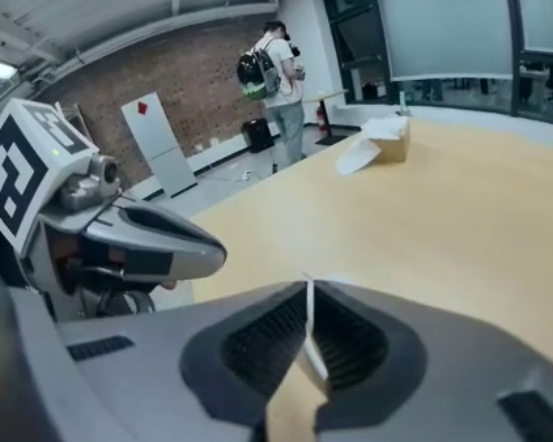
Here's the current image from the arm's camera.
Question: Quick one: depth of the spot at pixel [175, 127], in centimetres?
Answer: About 290.5 cm

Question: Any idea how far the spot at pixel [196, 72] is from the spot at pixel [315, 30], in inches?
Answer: About 81.2 in

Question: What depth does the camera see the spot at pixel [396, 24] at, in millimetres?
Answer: About 1394 mm

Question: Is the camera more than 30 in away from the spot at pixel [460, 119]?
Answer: Yes

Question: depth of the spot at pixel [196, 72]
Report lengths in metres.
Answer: About 2.613 m

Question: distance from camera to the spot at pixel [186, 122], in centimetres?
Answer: About 293.9 cm

